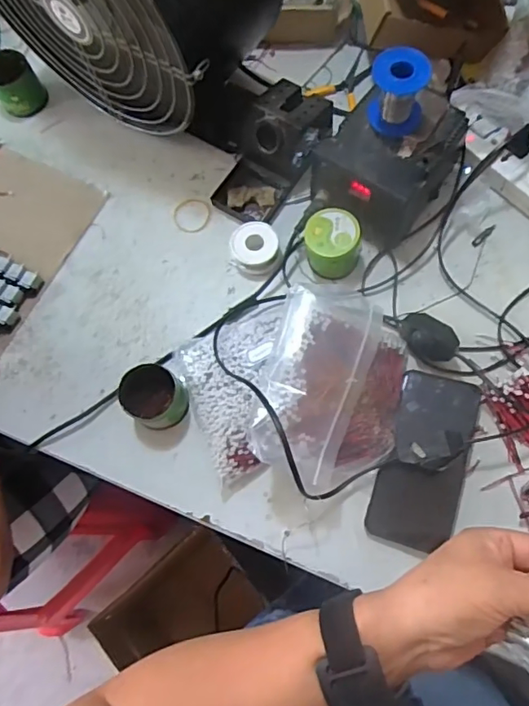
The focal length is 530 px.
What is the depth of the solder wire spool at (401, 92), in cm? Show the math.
Edge pixels: (407, 47), (389, 138)
Physical size: about 9.1 cm
Apparent size = sqrt((407 - 389)^2 + (138 - 47)^2) = 93 px
Distance = focal length * physical size / apparent size = 530 * 9.1 / 93 = 51.9 cm
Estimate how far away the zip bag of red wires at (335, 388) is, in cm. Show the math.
Edge pixels: (349, 292), (309, 492)
Physical size: about 18.9 cm
Apparent size = sqrt((349 - 309)^2 + (492 - 292)^2) = 204 px
Distance = focal length * physical size / apparent size = 530 * 18.9 / 204 = 49.1 cm
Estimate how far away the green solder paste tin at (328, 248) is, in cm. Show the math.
Edge pixels: (332, 207), (332, 280)
Physical size: about 7.9 cm
Apparent size = 280 - 207 = 73 px
Distance = focal length * physical size / apparent size = 530 * 7.9 / 73 = 57.4 cm
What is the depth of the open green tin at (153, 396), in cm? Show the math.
Edge pixels: (117, 396), (188, 396)
Physical size: about 7.1 cm
Apparent size = 188 - 117 = 71 px
Distance = focal length * physical size / apparent size = 530 * 7.1 / 71 = 53.0 cm
